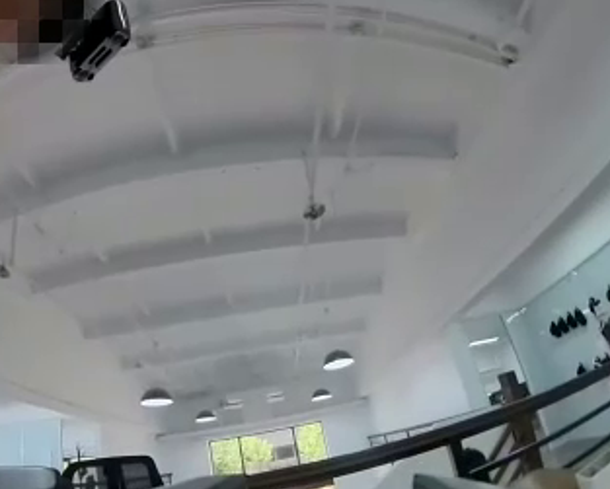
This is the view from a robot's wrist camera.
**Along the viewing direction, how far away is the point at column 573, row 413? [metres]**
I'd say 2.74 metres.

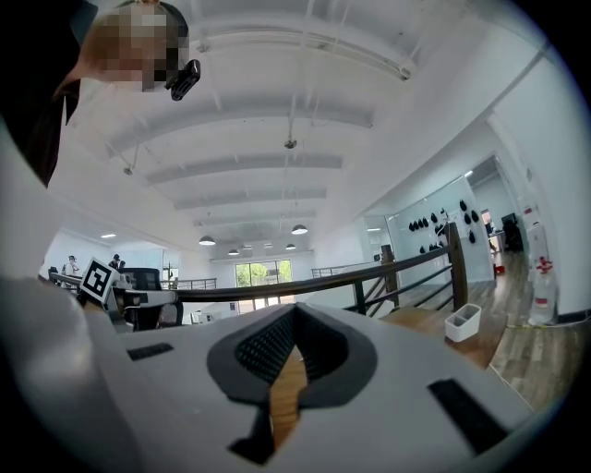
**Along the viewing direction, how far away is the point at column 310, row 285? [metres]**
I'd say 0.80 metres.

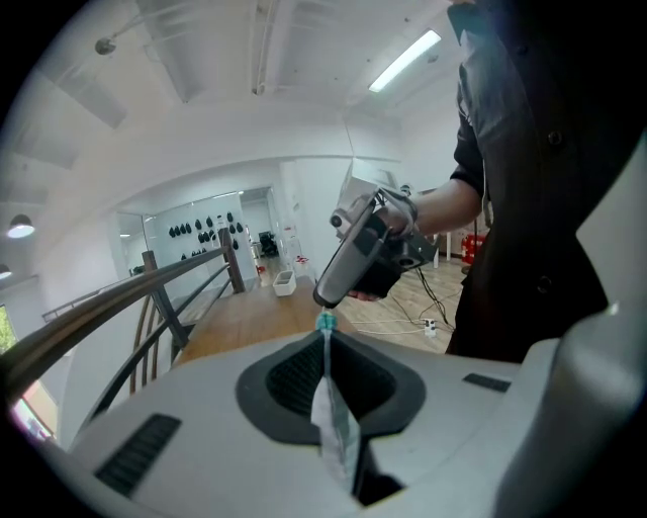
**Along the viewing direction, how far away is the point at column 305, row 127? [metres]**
I'd say 2.02 metres.

